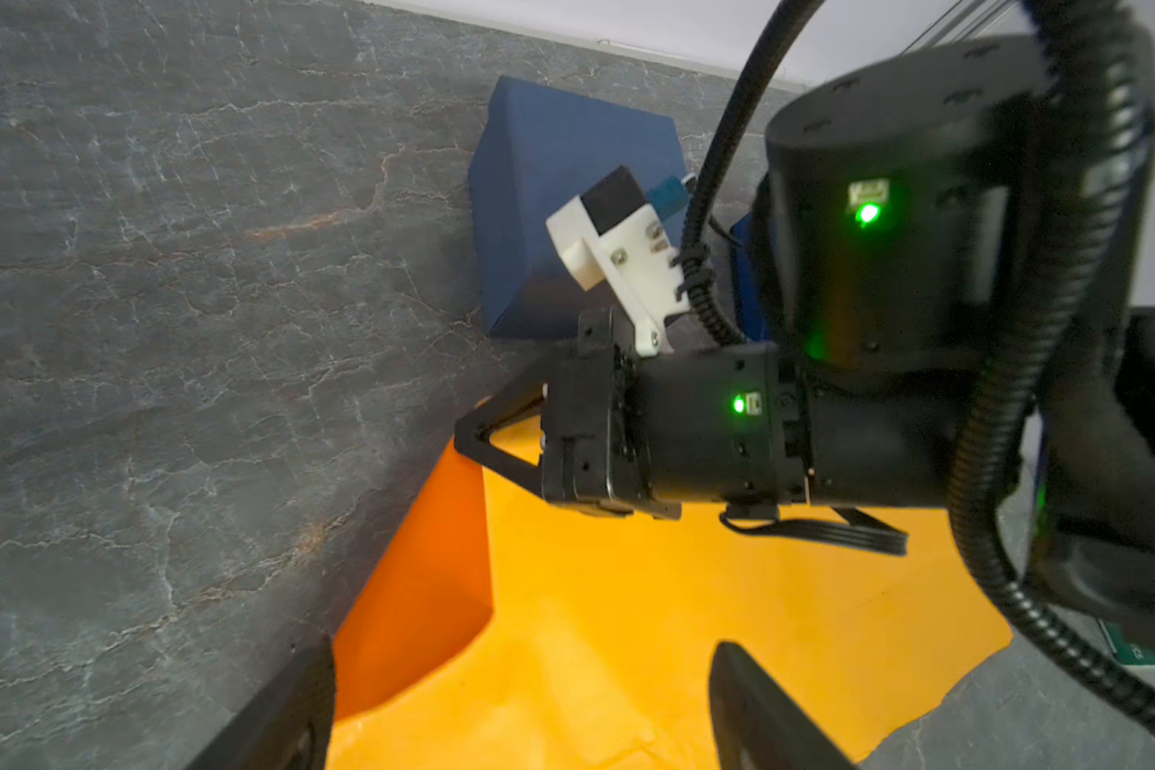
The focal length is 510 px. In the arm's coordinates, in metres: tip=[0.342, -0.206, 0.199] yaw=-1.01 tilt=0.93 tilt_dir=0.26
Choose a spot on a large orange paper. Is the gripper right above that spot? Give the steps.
Large orange paper: at (548, 741)
Going straight down, the gripper lands at: (366, 646)
Gap right in the image ≈ 0.097 m
Gap up in the image ≈ -0.045 m
Image right, in the arm's axes = (cos(yaw), sin(yaw)) = (cos(-1.01), sin(-1.01)) = (0.532, -0.847)
Image up, in the arm's axes = (-sin(yaw), cos(yaw)) = (0.847, 0.532)
Move = gap right × image right + gap up × image up = 0.097 × (0.532, -0.847) + (-0.045) × (0.847, 0.532) = (0.013, -0.106) m
New position = tip + move = (0.342, -0.206) + (0.013, -0.106) = (0.355, -0.312) m
Distance to move = √(0.013² + (-0.106)²) = 0.107 m
Lined up (within 0.02 m)? 0.107 ≥ 0.02, so no
